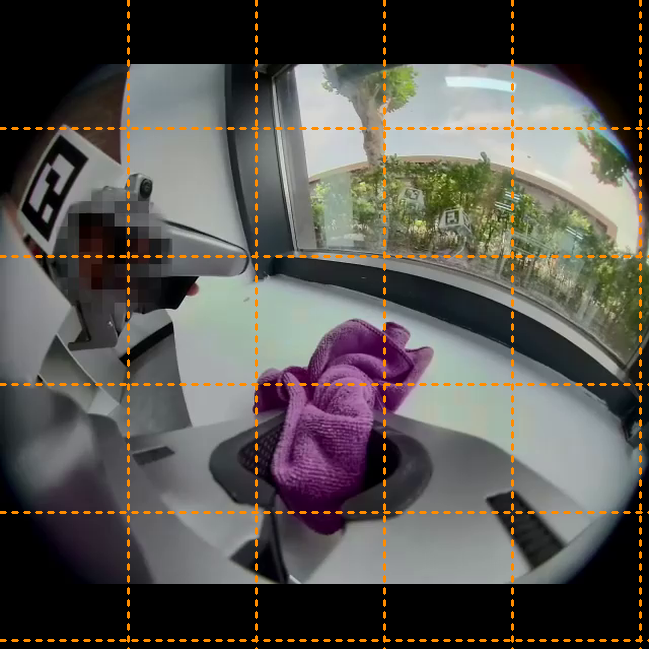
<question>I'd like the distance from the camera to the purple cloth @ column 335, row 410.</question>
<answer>79 millimetres</answer>
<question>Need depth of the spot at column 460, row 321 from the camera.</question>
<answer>171 millimetres</answer>
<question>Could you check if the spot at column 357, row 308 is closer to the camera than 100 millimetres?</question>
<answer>no</answer>
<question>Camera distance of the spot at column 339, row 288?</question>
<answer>293 millimetres</answer>
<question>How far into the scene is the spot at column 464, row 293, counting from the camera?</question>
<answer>154 millimetres</answer>
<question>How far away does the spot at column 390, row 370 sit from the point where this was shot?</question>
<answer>116 millimetres</answer>
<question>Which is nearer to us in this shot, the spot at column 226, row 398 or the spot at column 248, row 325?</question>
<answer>the spot at column 226, row 398</answer>
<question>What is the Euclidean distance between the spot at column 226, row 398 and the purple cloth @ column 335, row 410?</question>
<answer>124 millimetres</answer>
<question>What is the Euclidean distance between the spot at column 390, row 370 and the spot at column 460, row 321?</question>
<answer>152 millimetres</answer>
